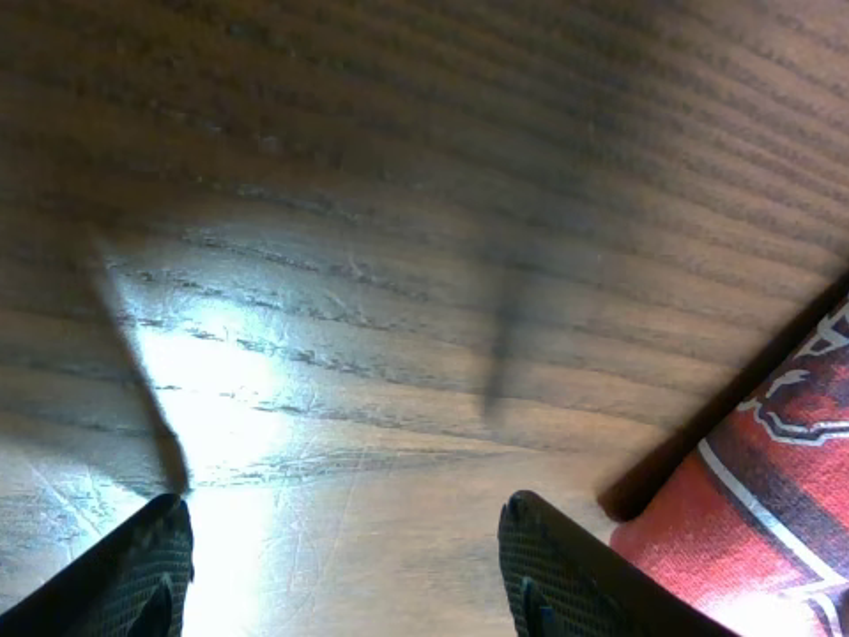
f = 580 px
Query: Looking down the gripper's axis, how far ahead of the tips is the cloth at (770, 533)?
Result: 15mm ahead.
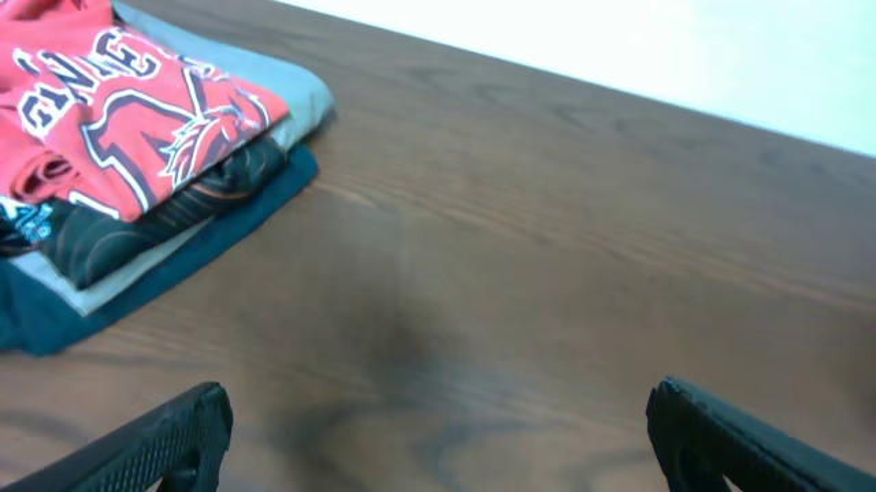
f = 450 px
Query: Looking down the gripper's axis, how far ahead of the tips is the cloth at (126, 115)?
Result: 221mm ahead.
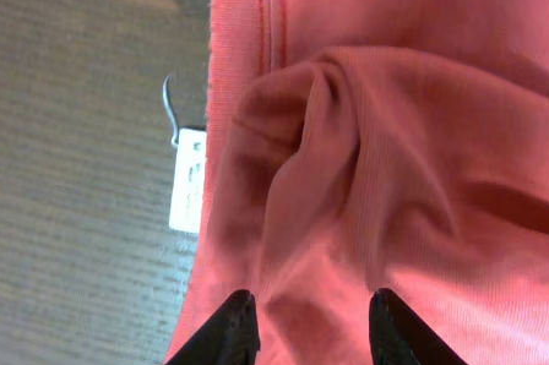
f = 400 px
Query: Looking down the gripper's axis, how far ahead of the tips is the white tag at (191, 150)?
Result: 40mm ahead.
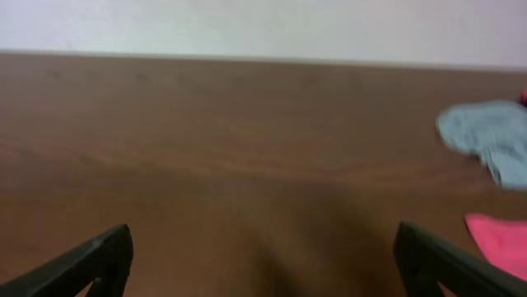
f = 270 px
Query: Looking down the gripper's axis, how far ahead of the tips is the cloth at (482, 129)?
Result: 271mm ahead.
